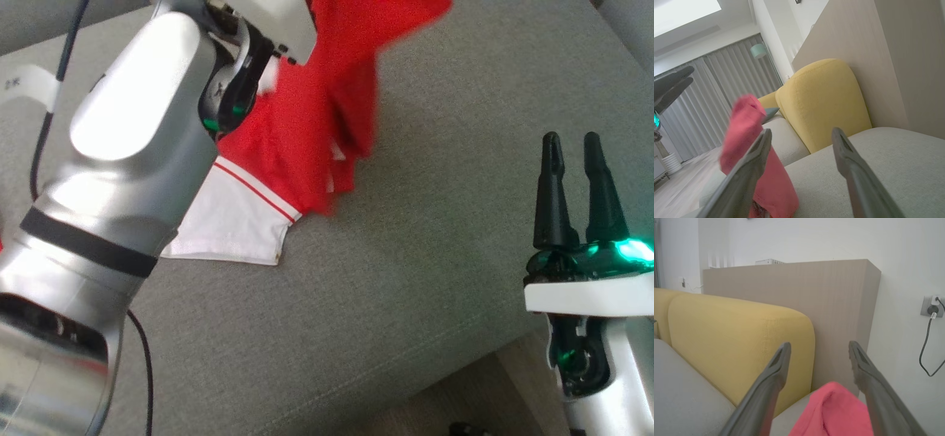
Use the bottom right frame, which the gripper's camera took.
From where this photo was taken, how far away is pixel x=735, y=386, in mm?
590 millimeters or so.
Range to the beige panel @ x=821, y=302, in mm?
It's roughly 682 millimeters from the lens.
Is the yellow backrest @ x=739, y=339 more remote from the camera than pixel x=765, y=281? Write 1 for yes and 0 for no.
0
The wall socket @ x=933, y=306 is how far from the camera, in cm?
57.0 centimeters or so.
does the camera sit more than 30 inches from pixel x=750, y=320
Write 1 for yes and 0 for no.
0
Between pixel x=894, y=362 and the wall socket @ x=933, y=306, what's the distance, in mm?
331 millimeters or so.
